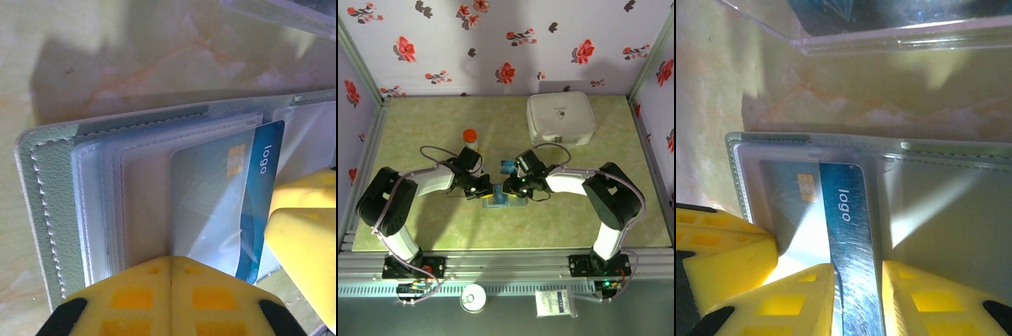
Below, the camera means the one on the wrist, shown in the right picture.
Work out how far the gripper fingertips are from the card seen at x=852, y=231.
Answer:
15 millimeters
